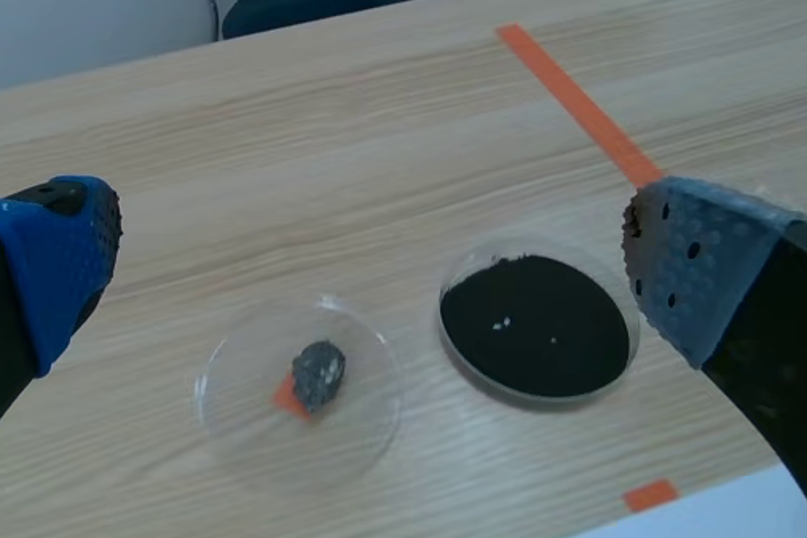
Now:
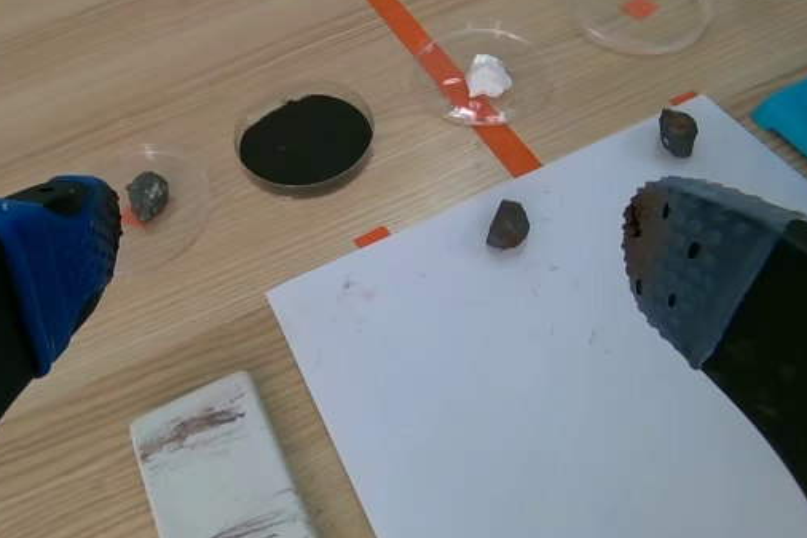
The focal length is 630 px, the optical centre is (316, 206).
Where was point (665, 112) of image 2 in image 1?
out of view
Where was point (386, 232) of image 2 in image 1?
[672, 491]
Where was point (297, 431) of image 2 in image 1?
out of view
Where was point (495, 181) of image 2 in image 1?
out of view
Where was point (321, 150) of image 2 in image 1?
[557, 341]
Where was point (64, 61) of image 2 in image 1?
[205, 160]
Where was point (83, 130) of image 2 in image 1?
[226, 256]
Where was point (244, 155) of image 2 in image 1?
[448, 331]
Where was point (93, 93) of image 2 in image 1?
[240, 208]
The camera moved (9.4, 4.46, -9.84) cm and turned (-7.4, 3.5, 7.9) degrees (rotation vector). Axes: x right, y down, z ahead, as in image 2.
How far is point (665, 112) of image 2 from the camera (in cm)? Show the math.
In image 1: out of view, so can't triangulate
Estimated depth ≈ 36.0 cm
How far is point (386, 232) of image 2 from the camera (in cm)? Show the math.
In image 1: (672, 491)
Lens distortion: small
Without the rotation = (672, 491) rotated by (7.4, -3.5, -7.9) degrees = (637, 346)
Shift in x = 637 − 386 = 251 px
Pixels from centre = 637 − 316 = 321 px
Depth = (focal length × move right − pixels from centre × move ahead) ÷ shift = (630 × 9.4 − 321 × (-9.84)) ÷ 251 = (5922 − (-3158.64)) ÷ 251 = 9080.64 ÷ 251 = 36.2 cm
